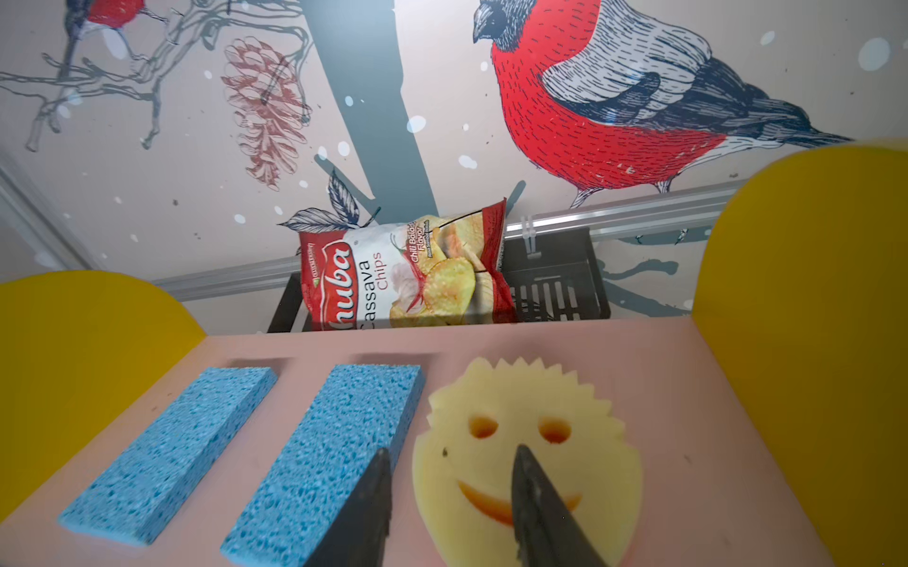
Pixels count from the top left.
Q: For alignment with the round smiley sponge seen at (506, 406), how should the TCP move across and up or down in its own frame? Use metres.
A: 0.029 metres right and 0.042 metres down
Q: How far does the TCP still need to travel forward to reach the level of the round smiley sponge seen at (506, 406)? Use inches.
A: 2.3 inches
